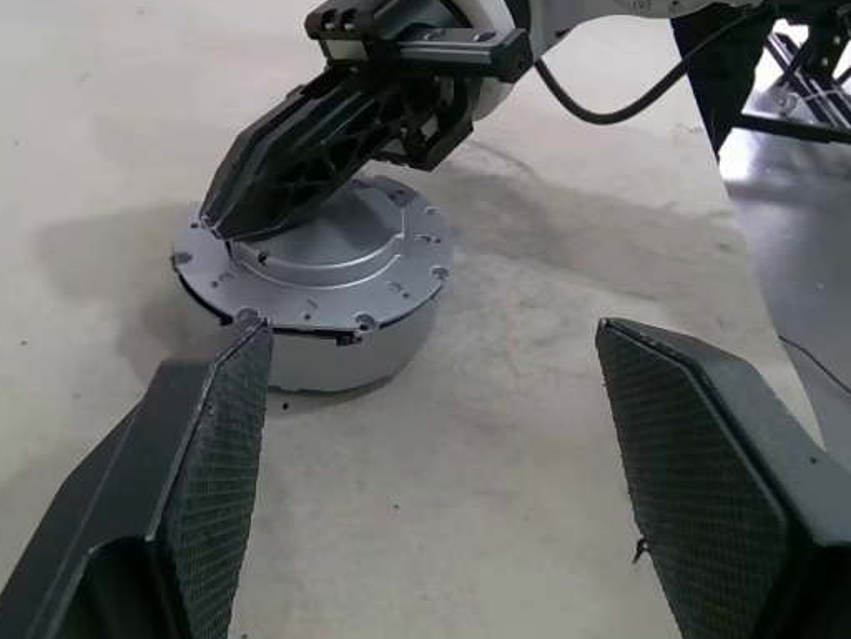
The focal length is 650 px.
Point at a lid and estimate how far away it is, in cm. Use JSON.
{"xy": [374, 240], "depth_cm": 22.3}
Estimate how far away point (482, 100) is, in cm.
23.6
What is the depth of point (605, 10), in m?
0.247
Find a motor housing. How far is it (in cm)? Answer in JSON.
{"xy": [343, 356], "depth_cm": 20.8}
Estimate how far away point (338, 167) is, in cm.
21.8
